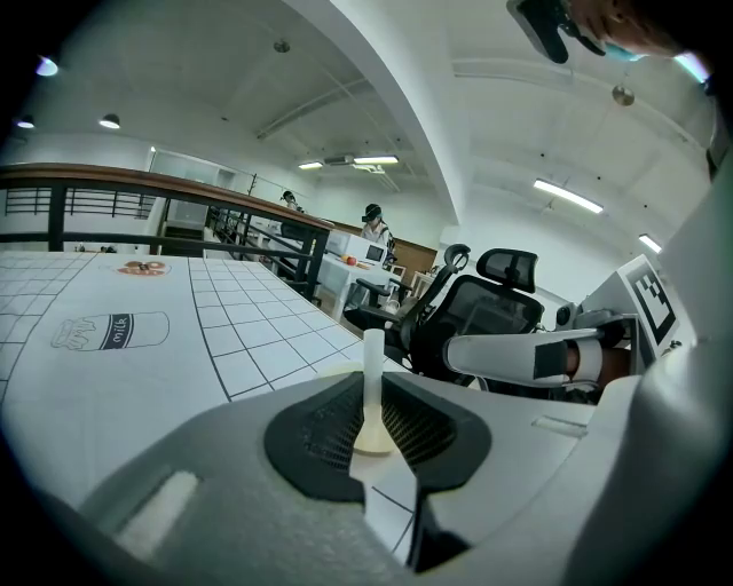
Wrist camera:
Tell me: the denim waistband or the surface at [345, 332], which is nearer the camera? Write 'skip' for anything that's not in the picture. skip
Along the viewing direction, how far away is the surface at [284, 298] in centimetres? No need to be exact. 41 cm.
Give me the range from the camera to the pale upright straw. In centimetres, please. No need to be exact. Write 'skip' for anything that's not in the picture. 10 cm.
Can you tell how far the surface at [332, 187] is from the camera in centimetres? No need to be exact. 544 cm.
